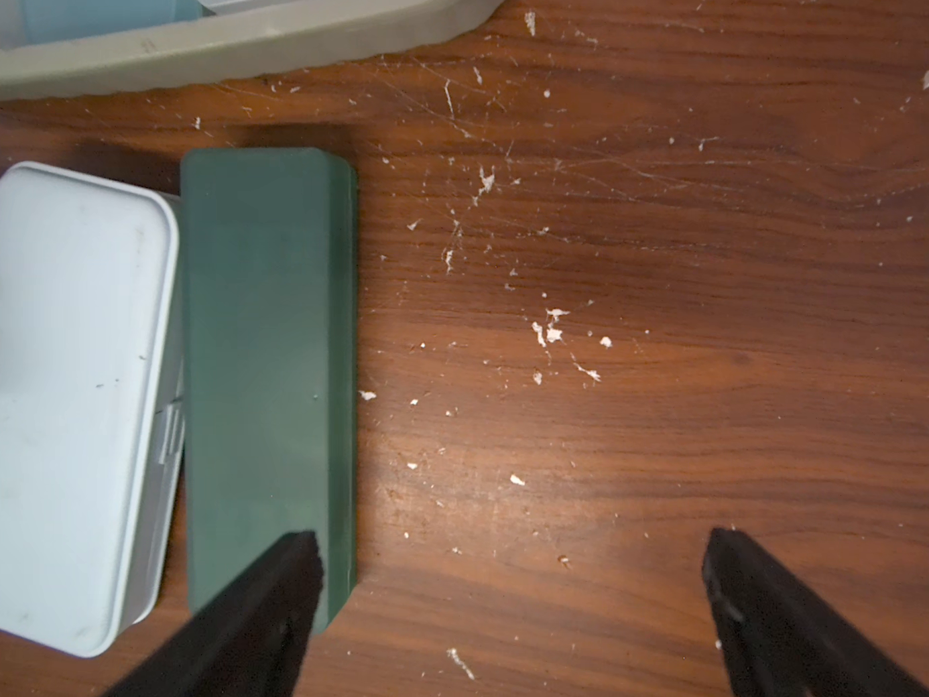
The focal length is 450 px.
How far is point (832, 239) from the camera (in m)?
0.194
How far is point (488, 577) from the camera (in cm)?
21.4
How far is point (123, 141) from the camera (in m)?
0.230
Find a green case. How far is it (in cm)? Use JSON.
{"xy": [261, 352], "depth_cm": 19.6}
